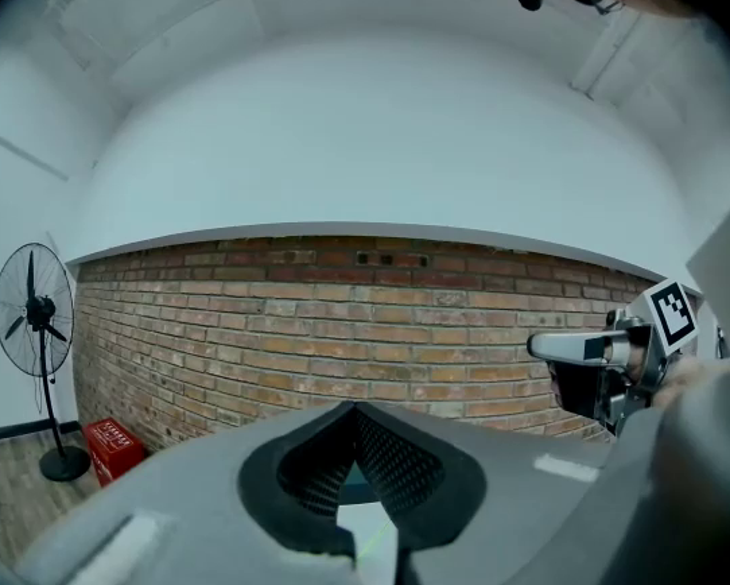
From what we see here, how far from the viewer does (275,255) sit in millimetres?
657

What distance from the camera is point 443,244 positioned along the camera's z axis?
64.9cm

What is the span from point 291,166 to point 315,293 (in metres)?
0.408

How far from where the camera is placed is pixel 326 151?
56.1cm

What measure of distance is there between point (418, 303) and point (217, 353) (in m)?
0.712

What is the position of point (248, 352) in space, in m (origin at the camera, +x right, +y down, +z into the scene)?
(-0.390, 0.199, 0.599)

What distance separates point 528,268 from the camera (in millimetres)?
629

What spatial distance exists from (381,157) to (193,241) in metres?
0.737

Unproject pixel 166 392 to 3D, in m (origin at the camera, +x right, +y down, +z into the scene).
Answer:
(-0.835, 0.416, 0.569)

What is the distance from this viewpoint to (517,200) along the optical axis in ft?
1.714

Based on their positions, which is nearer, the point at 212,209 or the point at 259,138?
the point at 212,209

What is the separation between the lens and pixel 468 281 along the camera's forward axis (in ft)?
2.055

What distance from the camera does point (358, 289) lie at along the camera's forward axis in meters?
0.629

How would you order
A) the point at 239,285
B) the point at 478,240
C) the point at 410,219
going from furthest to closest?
the point at 239,285 → the point at 478,240 → the point at 410,219

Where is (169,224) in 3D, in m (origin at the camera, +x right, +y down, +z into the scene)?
(-0.712, -0.267, 0.543)

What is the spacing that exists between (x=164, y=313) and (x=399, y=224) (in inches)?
38.45

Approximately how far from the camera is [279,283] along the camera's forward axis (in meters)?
0.639

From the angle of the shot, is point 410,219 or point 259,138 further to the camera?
point 259,138

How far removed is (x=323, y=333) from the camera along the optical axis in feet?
1.990

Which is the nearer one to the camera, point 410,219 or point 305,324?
point 410,219

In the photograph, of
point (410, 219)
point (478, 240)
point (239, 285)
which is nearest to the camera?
point (410, 219)

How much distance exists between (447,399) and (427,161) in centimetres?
72.2

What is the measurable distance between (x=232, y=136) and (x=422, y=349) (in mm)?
1047
